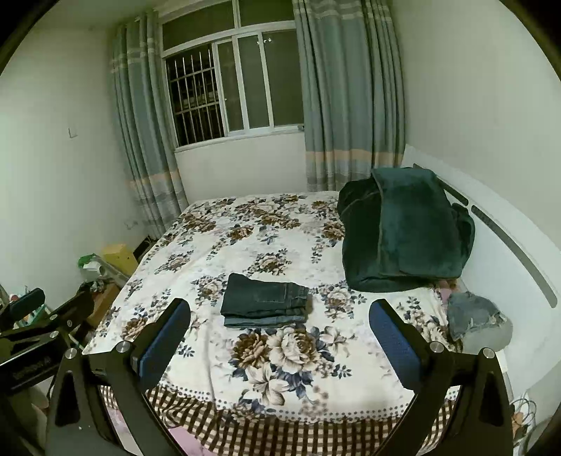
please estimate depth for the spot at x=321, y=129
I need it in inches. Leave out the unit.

55.3

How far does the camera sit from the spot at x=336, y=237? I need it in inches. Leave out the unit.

42.4

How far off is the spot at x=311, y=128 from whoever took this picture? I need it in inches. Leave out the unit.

55.1

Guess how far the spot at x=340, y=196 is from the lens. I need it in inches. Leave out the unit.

44.7

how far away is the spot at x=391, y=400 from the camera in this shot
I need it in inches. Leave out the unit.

15.8

